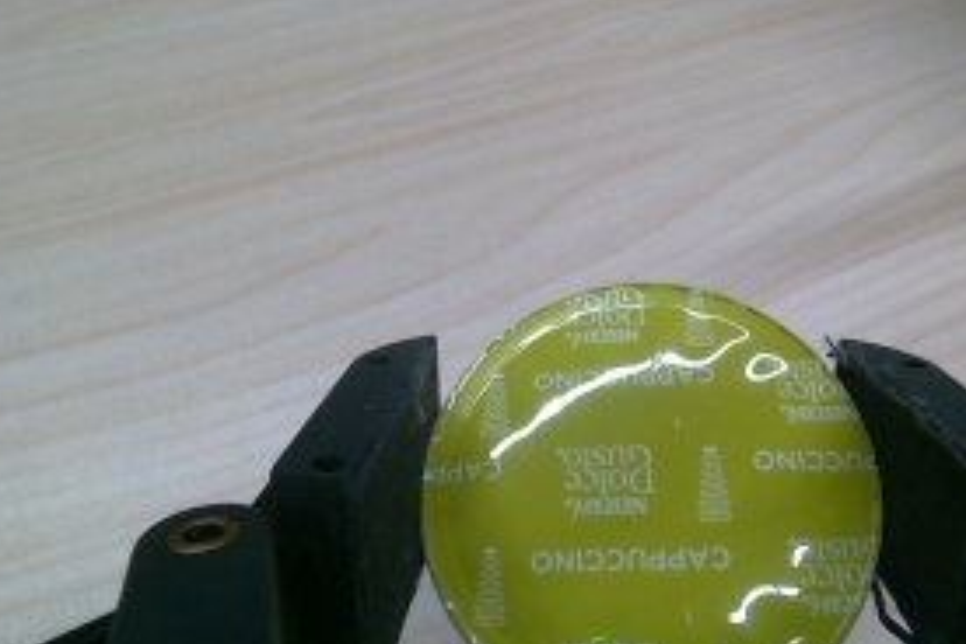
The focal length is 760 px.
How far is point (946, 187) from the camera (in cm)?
21.4
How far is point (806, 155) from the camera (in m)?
0.22
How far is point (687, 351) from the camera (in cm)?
8.3
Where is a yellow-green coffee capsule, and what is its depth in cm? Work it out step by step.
Location: (652, 474)
Opposite edges: (425, 507), (876, 507)
Span in the image = 876 - 425 = 451 px
Physical span ≈ 4.6 cm
Depth = focal length × physical span / span in the image = 760 × 4.6 / 451 = 7.8 cm
